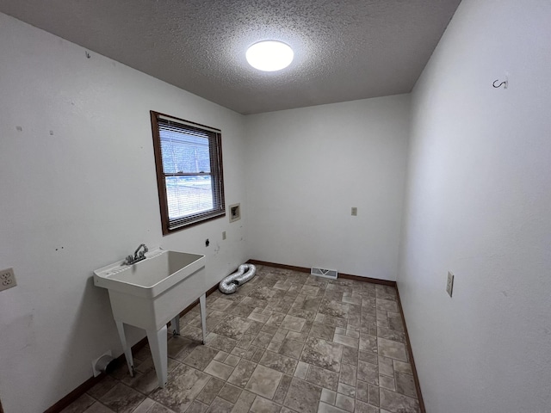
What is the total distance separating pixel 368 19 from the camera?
127 cm

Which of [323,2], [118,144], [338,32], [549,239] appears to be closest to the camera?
[549,239]

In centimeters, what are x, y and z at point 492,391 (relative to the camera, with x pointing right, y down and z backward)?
(73, 62, -72)

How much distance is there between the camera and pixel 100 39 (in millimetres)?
1436

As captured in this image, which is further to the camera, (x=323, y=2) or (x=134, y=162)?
(x=134, y=162)

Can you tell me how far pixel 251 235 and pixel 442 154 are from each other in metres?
2.87

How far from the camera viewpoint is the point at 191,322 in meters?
2.31

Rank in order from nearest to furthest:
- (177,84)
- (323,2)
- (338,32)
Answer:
(323,2)
(338,32)
(177,84)

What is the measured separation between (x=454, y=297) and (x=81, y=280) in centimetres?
233

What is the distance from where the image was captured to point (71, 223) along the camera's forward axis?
4.87 ft

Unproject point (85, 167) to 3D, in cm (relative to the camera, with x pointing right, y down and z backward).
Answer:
(-137, -28, -155)

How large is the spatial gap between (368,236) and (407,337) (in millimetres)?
1264

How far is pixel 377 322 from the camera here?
7.43 feet

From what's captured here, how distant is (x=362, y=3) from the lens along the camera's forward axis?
1.15 metres

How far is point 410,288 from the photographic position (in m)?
2.03

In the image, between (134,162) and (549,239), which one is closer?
(549,239)

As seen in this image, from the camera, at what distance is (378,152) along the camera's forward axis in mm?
2758

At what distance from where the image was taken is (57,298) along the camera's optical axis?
1.43 metres

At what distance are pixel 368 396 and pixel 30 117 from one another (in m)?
2.84

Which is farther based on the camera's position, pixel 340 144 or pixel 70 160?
pixel 340 144

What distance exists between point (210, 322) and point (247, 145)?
2498 millimetres

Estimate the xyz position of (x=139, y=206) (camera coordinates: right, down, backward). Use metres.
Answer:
(-1.22, 0.00, -1.93)

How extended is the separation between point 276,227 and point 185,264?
1.69 meters
